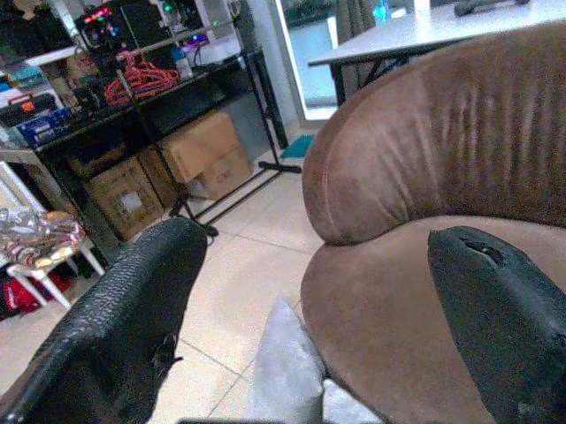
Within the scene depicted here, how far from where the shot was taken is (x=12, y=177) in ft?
5.720

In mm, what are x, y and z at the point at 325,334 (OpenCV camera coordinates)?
(73, 232, 684)

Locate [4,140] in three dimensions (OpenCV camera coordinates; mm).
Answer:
(-1381, -351, 1754)

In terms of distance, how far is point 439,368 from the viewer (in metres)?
0.540

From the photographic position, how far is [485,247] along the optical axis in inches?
3.24

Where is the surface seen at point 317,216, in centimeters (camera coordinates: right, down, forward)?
(6.9, 1.2, 84.5)

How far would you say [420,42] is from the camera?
3.162ft

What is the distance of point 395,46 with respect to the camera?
3.313ft

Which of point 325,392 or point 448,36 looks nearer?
point 325,392

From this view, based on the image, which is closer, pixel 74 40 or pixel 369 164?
pixel 369 164

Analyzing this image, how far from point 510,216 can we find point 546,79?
11.07 inches

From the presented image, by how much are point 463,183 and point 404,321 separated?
0.373m

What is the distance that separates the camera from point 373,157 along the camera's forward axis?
2.690 feet

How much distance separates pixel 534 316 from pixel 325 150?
773mm

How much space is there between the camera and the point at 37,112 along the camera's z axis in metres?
1.777

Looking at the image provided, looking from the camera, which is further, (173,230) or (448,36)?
(448,36)

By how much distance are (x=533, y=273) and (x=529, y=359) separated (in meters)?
0.018

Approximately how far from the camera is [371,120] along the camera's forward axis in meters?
0.821

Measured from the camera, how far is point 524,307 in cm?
6.6

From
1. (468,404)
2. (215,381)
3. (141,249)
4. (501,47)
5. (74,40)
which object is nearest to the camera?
(141,249)

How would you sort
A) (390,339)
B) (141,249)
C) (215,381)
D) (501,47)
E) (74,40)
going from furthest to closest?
(74,40)
(215,381)
(501,47)
(390,339)
(141,249)

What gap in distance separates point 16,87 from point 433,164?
1.995m
